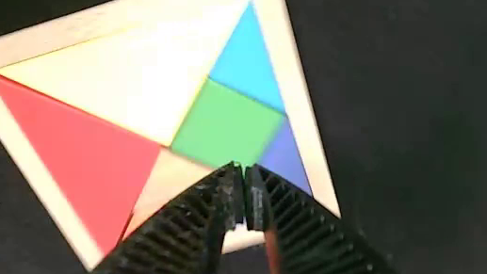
Left/right direction to push the blue triangle at (243, 65) to the red triangle at (101, 164): left.
The yellow triangle at (137, 78) sits, compared with the green square, to the left in the photo.
The vertical direction in the picture that takes the green square to the yellow triangle at (137, 78) is up.
Along the image's vertical axis, the yellow triangle at (137, 78) is displaced from the red triangle at (101, 164) in this direction: up.
